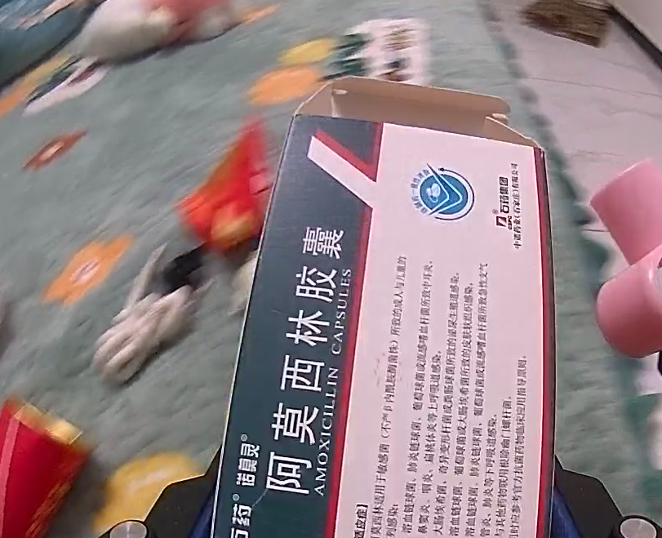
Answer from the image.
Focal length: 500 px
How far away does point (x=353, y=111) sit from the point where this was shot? Around 15 cm.
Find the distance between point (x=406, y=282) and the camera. Around 9 cm.
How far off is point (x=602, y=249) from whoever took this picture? Around 35 cm.
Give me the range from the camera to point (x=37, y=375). Around 32 cm.
